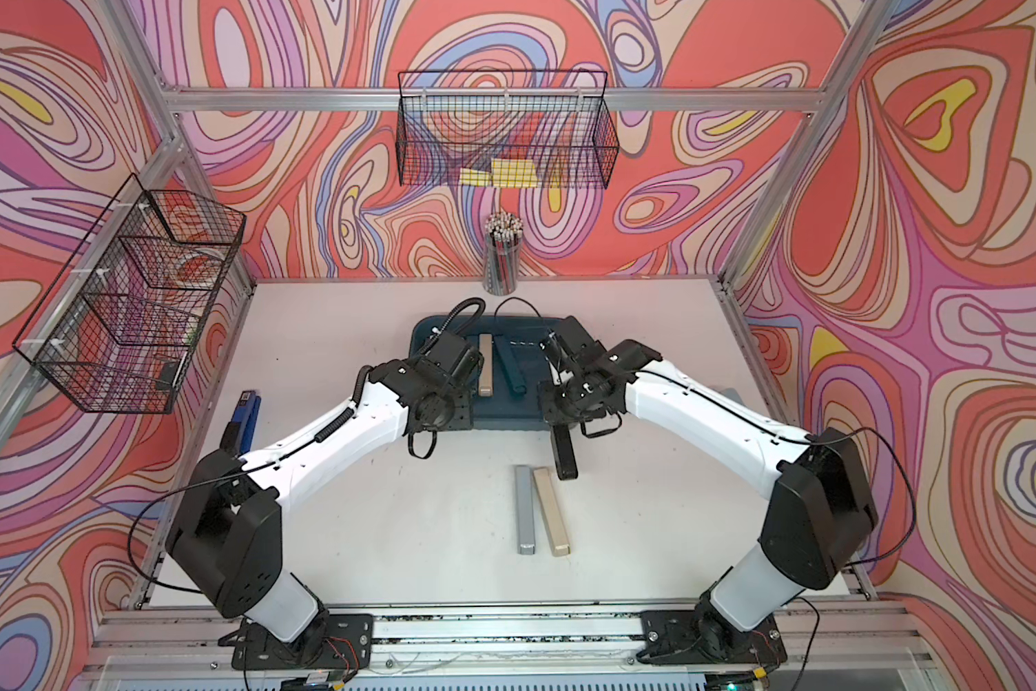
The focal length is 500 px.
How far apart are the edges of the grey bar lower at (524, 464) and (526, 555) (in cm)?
14.5
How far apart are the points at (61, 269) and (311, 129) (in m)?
0.495
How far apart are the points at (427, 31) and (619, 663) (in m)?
1.037
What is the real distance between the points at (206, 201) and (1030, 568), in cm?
123.3
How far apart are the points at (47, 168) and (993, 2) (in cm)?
124.9
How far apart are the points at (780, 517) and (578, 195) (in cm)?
79.1
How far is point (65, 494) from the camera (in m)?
0.705
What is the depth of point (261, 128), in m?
0.969
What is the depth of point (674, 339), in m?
1.124
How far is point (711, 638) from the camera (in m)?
0.660
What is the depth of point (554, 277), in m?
1.261
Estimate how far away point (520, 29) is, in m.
0.852
